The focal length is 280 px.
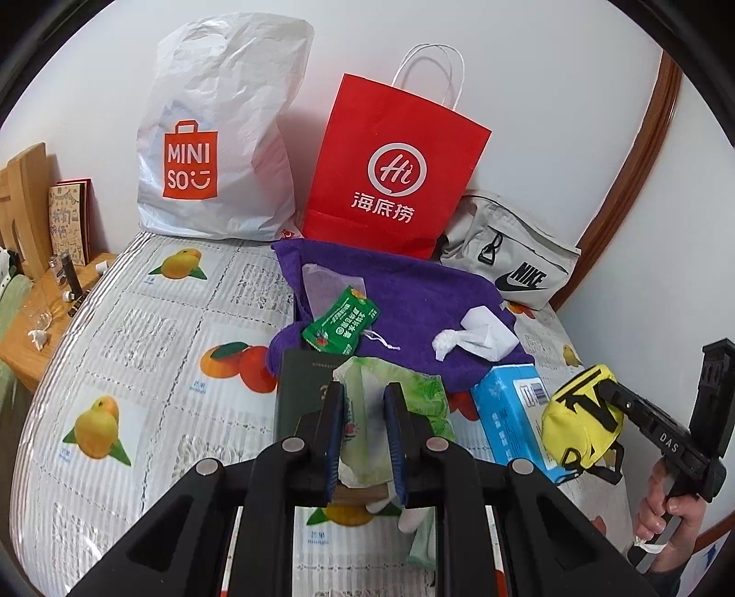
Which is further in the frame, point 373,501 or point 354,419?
point 373,501

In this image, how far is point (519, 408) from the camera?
263 millimetres

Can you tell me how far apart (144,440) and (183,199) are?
284 mm

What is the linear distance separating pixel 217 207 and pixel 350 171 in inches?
7.53

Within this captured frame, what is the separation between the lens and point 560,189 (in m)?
0.50

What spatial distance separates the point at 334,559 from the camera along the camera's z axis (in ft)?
0.54

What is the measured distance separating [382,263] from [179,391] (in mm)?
324

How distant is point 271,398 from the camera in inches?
9.80

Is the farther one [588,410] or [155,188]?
[155,188]

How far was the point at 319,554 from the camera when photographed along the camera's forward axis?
16.4 centimetres

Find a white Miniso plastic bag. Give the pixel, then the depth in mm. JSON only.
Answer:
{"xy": [215, 138], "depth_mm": 236}

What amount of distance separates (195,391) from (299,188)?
0.35m

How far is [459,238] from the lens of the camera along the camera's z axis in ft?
1.56

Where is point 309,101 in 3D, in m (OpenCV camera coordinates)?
(-0.090, -0.366, 0.364)

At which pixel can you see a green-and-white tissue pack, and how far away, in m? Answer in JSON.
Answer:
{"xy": [367, 413], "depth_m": 0.113}

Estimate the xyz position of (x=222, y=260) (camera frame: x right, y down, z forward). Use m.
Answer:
(-0.192, -0.080, 0.347)

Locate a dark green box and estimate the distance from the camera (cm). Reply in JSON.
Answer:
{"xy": [303, 395], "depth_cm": 19.8}

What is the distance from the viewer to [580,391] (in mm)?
182

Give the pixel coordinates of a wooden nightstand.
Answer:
(21, 348)

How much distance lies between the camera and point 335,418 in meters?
0.09

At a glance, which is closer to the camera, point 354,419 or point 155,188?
point 354,419
